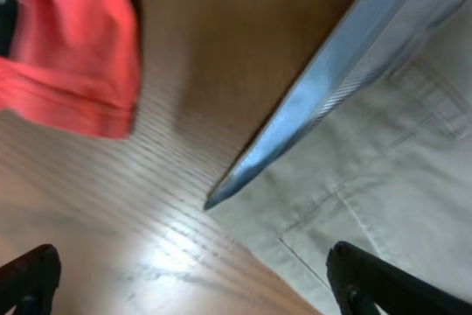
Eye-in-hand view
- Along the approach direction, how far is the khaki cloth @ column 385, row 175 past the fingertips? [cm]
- 6.9 centimetres
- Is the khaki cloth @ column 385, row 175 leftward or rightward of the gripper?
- Right
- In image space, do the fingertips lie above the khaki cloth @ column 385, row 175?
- No
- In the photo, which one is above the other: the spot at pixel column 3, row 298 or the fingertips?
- The fingertips
